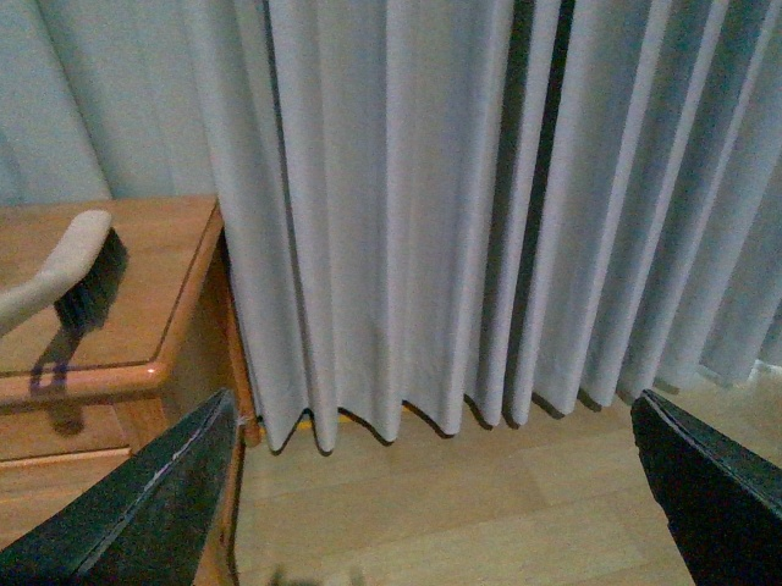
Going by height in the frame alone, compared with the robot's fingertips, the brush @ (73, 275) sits higher.
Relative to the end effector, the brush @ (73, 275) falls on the left.
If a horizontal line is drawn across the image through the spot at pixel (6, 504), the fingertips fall above it.
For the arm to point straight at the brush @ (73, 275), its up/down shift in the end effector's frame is 11.5 cm down.
